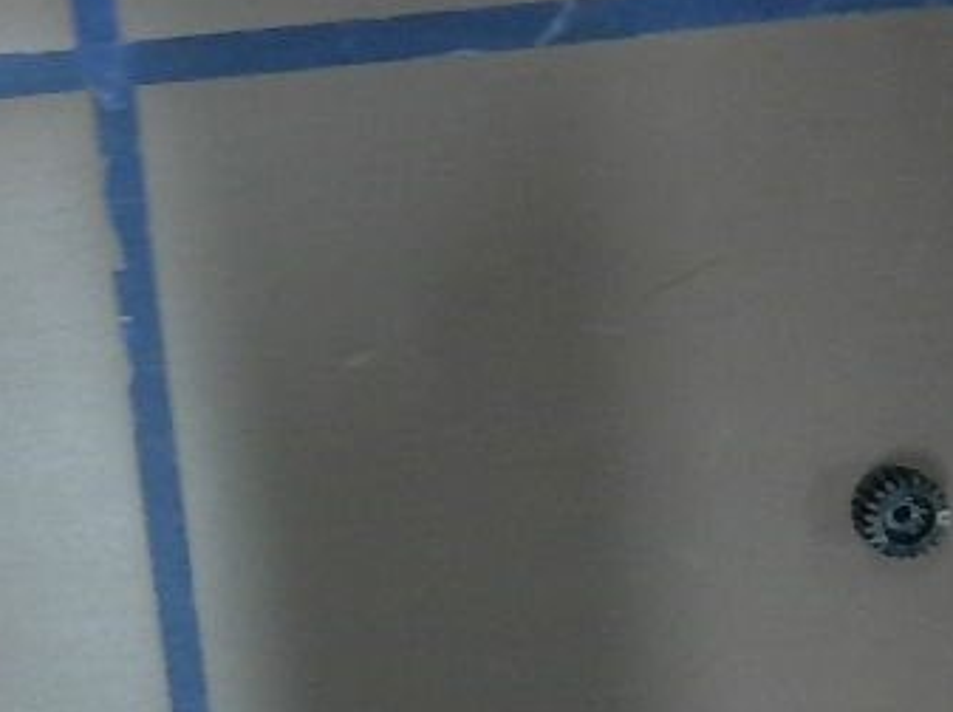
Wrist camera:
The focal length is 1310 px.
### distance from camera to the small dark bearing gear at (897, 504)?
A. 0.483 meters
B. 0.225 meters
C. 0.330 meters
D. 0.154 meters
C

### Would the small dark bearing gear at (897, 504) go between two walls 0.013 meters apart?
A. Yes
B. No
B

